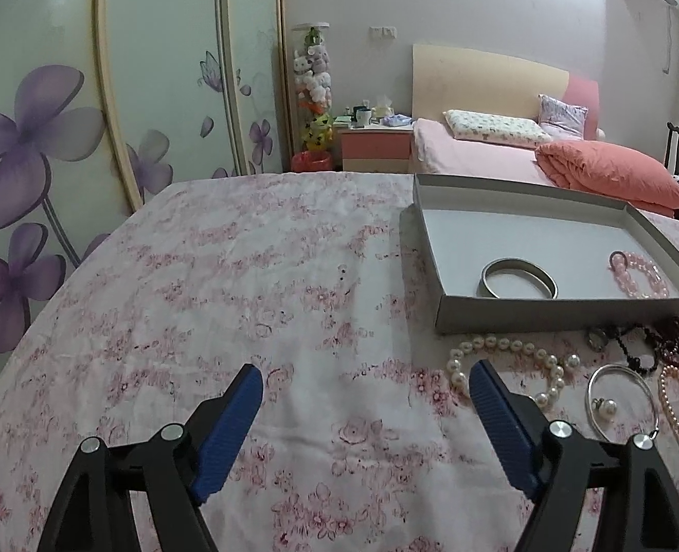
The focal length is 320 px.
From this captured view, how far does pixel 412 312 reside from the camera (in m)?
0.224

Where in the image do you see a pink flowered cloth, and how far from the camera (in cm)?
[265, 283], 26.1 cm

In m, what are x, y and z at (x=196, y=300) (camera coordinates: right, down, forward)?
(-0.121, 0.020, 0.249)

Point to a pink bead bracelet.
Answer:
[638, 275]

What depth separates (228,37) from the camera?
3.594 ft

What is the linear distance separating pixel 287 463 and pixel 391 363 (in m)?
0.088

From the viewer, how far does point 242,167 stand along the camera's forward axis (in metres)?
1.524

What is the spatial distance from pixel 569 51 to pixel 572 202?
237.3cm

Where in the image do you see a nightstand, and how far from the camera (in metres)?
(375,146), 1.888 metres

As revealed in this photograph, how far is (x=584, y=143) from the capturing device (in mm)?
1038

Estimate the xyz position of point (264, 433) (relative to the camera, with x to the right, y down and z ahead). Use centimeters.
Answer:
(-4.3, 8.7, 15.8)

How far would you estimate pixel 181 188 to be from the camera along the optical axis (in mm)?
474

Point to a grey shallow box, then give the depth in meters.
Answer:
[563, 308], 0.177 meters

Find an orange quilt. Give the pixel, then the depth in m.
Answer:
(609, 170), 0.883 m

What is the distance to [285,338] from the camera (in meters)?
0.213

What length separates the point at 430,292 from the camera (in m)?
0.227

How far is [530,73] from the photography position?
1.595 metres

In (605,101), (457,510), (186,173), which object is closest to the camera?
(457,510)

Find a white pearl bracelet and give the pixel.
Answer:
(512,360)

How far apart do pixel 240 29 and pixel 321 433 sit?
1.785 metres

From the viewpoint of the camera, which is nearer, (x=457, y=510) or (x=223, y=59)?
(x=457, y=510)

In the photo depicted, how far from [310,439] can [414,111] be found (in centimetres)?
223.0

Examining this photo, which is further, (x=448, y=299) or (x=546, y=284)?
(x=546, y=284)
